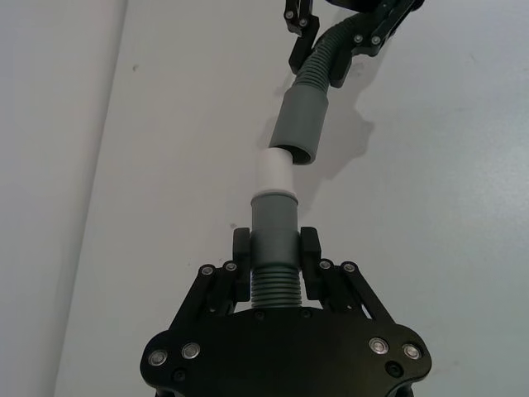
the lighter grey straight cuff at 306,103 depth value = 17.7 cm
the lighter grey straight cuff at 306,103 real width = 2.5 cm
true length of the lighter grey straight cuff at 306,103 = 4.0 cm
